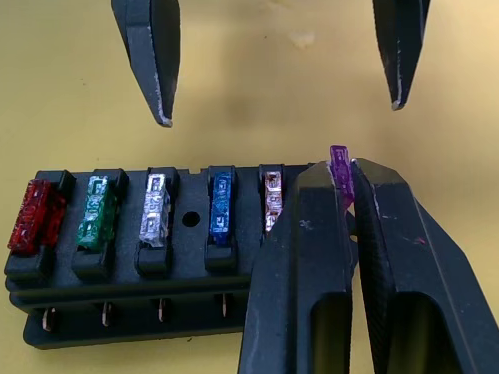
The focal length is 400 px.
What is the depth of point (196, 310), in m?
0.114
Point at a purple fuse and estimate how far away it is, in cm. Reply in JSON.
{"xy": [341, 167], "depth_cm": 10.3}
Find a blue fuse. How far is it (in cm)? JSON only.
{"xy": [221, 200], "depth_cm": 10.7}
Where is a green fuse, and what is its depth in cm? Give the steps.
Position in the image: (97, 225)
Endpoints: (91, 250), (107, 179)
Size in pixels = √((107 − 91)² + (250 − 179)²) = 73 px
Physical size ≈ 1.9 cm
Distance = focal length × physical size ÷ size in pixels = 400 × 1.9 ÷ 73 = 10.4 cm
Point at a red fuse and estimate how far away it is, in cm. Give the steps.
Position in the image: (41, 212)
Endpoints: (28, 254), (51, 184)
Size in pixels = √((51 − 28)² + (254 − 184)²) = 74 px
Physical size ≈ 1.9 cm
Distance = focal length × physical size ÷ size in pixels = 400 × 1.9 ÷ 74 = 10.3 cm
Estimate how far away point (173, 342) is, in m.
0.120
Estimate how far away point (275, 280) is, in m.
0.063
